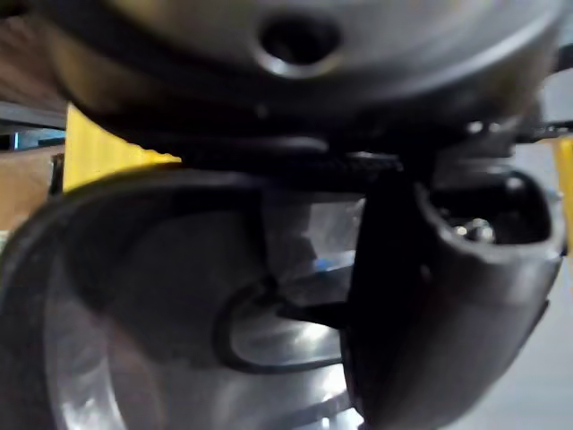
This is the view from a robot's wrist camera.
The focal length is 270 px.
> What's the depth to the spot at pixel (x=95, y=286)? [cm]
The distance between the lens and the spot at pixel (x=95, y=286) is 7.9 centimeters.
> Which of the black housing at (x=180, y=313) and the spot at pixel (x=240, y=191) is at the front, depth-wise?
Between the black housing at (x=180, y=313) and the spot at pixel (x=240, y=191), the lens is nearest to the spot at pixel (x=240, y=191).
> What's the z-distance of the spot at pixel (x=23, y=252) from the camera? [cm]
The depth of the spot at pixel (x=23, y=252) is 6.0 centimeters.
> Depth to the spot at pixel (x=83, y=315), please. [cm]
Relative to the camera, the spot at pixel (x=83, y=315) sits at a depth of 7.9 centimeters.
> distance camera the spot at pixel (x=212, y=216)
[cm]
Looking through the camera, the spot at pixel (x=212, y=216) is about 7.8 centimeters away.
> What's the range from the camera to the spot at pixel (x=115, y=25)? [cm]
In this image, the depth of the spot at pixel (x=115, y=25) is roughly 3.9 centimeters.
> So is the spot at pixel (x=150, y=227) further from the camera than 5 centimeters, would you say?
yep
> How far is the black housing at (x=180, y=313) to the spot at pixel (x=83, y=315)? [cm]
Between the black housing at (x=180, y=313) and the spot at pixel (x=83, y=315), the distance is 2.7 centimeters.
